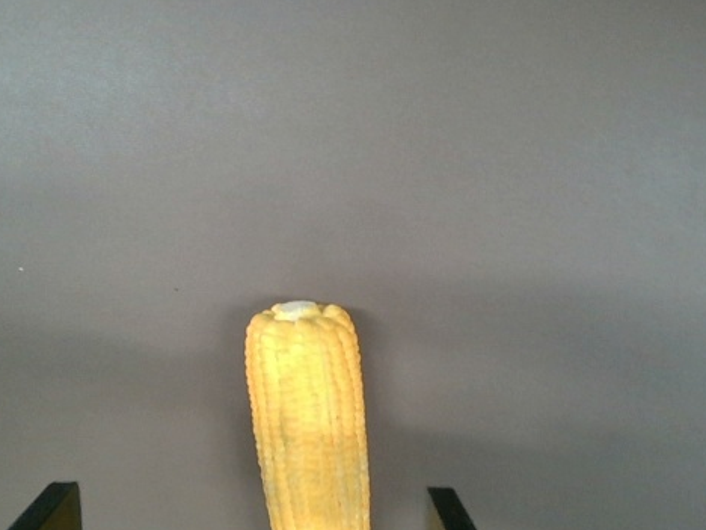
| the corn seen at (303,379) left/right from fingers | Right 1.5 centimeters. |
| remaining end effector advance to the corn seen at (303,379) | 8.5 centimeters. |
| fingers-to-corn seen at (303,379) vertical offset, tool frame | Up 1.1 centimeters. |
